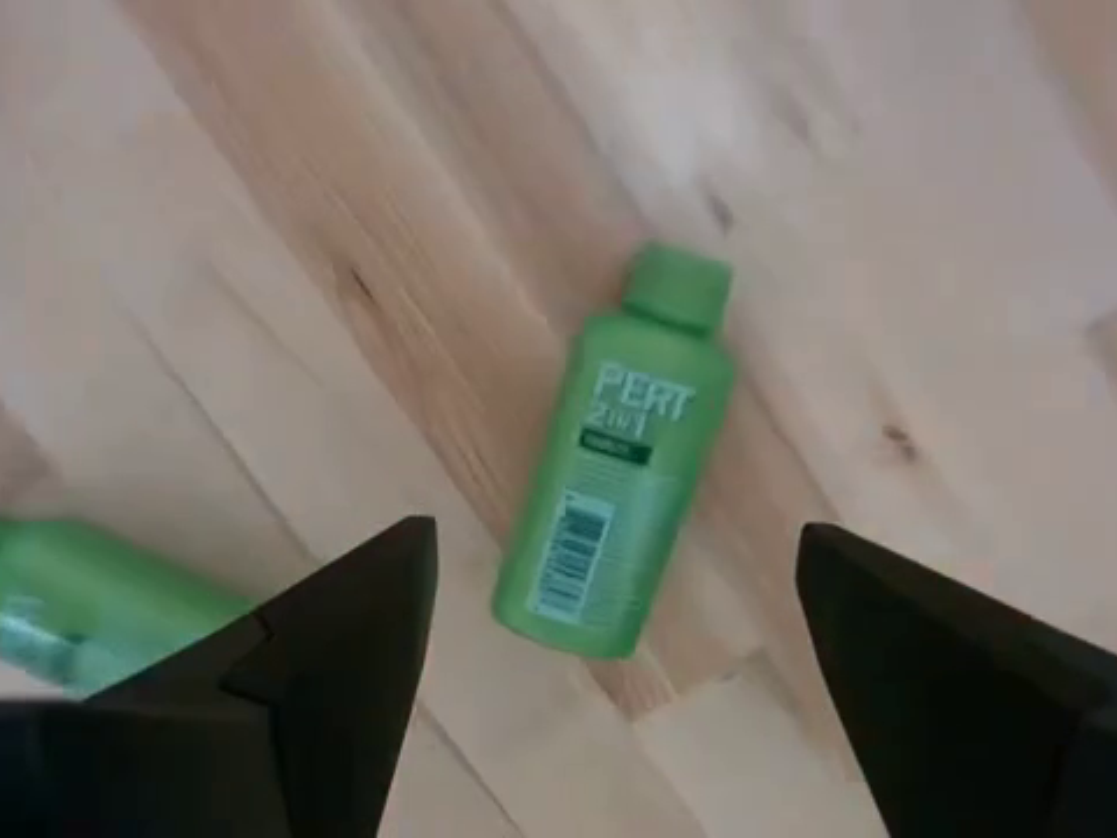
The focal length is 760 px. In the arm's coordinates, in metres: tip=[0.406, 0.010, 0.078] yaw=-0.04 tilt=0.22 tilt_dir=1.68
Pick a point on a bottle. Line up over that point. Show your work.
Bottle: at (643, 396)
Going straight down, the gripper lands at: (602, 467)
Error right in the image ≈ 0.009 m
Error up in the image ≈ 0.015 m
Image right, in the arm's axes = (cos(yaw), sin(yaw)) = (cos(-0.04), sin(-0.04)) = (0.999, -0.040)
Image up, in the arm's axes = (-sin(yaw), cos(yaw)) = (0.040, 0.999)
Move = error right × image right + error up × image up = 0.009 × (0.999, -0.040) + 0.015 × (0.040, 0.999) = (0.010, 0.015) m
New position = tip + move = (0.406, 0.010) + (0.010, 0.015) = (0.416, 0.025) m
Length of the move = √(0.010² + 0.015²) = 0.018 m
Lined up already (within 0.02 m)? 0.018 < 0.02, so yes
